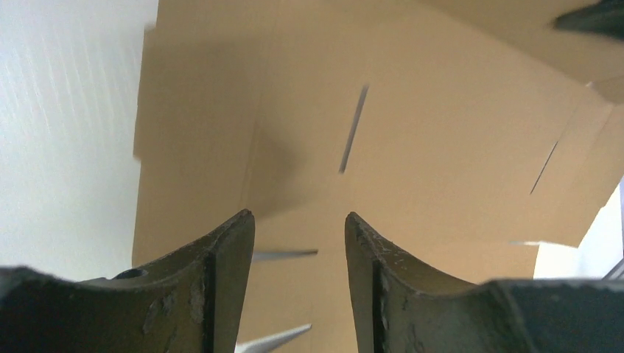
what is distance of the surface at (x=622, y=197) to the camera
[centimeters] 57
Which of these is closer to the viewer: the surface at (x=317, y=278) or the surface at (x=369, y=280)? surface at (x=369, y=280)
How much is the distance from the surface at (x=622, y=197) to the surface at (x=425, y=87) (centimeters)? 60
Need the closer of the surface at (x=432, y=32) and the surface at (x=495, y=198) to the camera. surface at (x=432, y=32)
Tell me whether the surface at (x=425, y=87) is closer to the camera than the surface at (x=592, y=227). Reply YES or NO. YES
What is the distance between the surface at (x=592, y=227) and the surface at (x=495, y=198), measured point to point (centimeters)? 33
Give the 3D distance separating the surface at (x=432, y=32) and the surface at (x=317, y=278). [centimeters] 19
